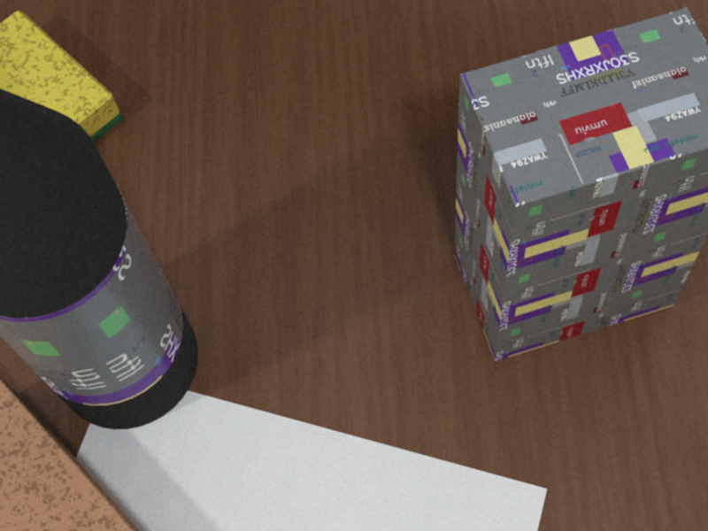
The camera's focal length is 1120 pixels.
Please give distance of the box at column 582, row 181 from the point at column 215, row 126. Reply in plain English. Answer: The box at column 582, row 181 and the point at column 215, row 126 sit about 11.2 in from each other.
Please give distance of the point at column 28, row 489 from the point at column 502, row 355. Reply in plain English. Answer: The point at column 28, row 489 and the point at column 502, row 355 sit about 9.5 in from each other.
Please give distance of the point at column 523, row 298 from the point at column 301, row 55. Reply in plain English. Answer: The point at column 523, row 298 and the point at column 301, row 55 sit about 9.3 in from each other.
